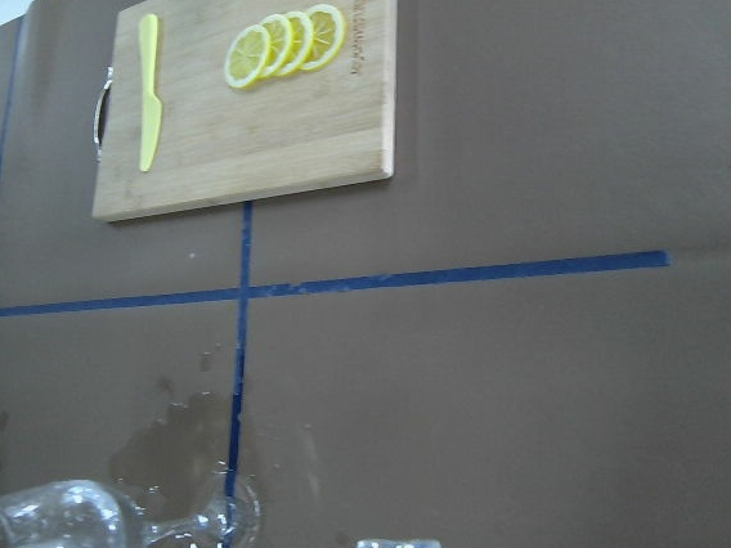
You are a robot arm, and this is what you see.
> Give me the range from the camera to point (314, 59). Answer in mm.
about 501 mm
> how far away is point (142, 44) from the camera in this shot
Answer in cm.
about 61.1 cm
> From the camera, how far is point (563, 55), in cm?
about 42.3 cm
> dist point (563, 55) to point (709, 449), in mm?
about 271 mm
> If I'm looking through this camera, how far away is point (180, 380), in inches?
about 20.6 in
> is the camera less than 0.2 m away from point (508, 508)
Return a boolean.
false
